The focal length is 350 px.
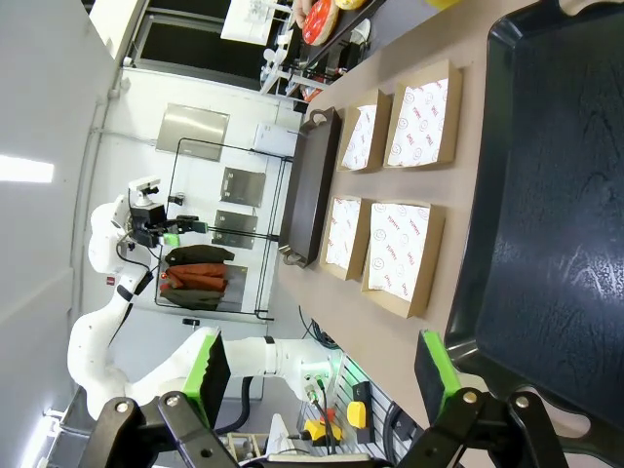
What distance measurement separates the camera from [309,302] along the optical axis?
824mm

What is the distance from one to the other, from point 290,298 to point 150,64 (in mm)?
3271

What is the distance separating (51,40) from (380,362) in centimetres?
300.4

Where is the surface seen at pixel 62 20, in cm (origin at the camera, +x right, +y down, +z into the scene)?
(-196.2, -174.6, 185.6)

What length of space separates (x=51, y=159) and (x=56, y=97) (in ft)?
1.82

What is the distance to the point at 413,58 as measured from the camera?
52.6 cm

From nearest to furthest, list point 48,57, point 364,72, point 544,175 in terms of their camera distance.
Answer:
1. point 544,175
2. point 364,72
3. point 48,57

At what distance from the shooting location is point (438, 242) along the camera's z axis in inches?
16.77

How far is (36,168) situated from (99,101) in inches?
56.61

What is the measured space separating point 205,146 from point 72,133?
5.315 ft

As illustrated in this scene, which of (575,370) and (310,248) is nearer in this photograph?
(575,370)

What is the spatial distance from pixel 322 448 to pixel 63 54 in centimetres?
322.6

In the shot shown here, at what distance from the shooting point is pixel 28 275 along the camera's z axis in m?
2.32

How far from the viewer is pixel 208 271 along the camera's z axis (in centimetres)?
402.9

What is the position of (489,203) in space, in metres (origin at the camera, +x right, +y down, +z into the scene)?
(0.182, -0.041, 0.332)

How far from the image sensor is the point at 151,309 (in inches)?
158.93

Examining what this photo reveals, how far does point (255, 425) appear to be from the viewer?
435.0 centimetres

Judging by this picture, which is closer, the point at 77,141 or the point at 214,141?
the point at 77,141

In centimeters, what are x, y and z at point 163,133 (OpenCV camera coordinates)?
(-178.0, -131.4, 381.5)

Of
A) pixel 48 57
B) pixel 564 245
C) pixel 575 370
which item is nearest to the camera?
pixel 575 370

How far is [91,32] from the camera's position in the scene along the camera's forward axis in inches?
96.38

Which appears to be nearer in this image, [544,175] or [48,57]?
[544,175]

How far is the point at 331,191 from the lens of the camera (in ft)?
2.59
